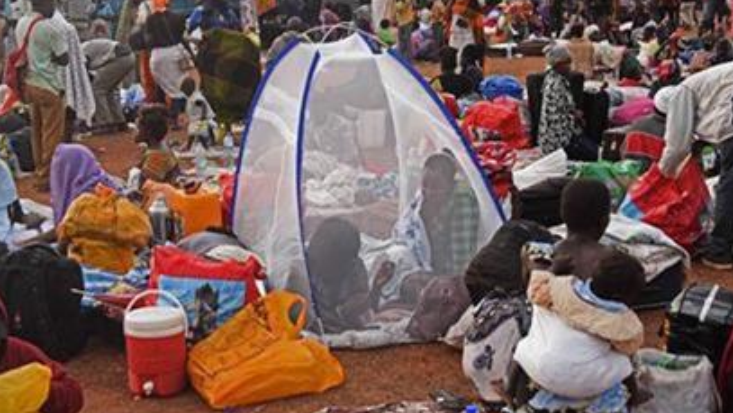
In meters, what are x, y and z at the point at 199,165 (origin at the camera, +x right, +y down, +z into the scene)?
(-1.64, -0.41, 10.32)

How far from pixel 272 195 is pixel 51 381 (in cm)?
276

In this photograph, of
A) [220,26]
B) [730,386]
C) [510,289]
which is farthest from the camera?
[220,26]

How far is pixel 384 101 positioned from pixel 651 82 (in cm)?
777

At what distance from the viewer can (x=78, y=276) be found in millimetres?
5850

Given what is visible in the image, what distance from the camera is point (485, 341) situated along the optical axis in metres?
4.97

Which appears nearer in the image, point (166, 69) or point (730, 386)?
point (730, 386)

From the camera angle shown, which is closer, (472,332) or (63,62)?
(472,332)

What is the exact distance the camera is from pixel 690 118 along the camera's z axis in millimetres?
6817

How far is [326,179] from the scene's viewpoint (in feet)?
20.0

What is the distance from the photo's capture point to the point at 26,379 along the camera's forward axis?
3.47m

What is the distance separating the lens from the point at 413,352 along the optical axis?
575 centimetres

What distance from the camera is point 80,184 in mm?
7260

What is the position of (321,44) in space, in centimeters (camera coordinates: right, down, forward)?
(-29, -103, 668)

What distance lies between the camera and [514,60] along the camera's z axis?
21096 millimetres

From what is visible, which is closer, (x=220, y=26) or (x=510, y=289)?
(x=510, y=289)

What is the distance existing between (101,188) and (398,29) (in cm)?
1339

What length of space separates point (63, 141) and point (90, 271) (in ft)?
13.3

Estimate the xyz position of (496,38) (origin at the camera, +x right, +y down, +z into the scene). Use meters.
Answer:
(3.00, -3.87, 24.20)

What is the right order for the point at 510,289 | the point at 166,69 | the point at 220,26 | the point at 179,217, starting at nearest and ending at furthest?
the point at 510,289 → the point at 179,217 → the point at 166,69 → the point at 220,26

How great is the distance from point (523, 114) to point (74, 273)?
6.10 metres

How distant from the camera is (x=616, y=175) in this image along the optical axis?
781 centimetres

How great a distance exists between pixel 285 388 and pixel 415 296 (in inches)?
47.8
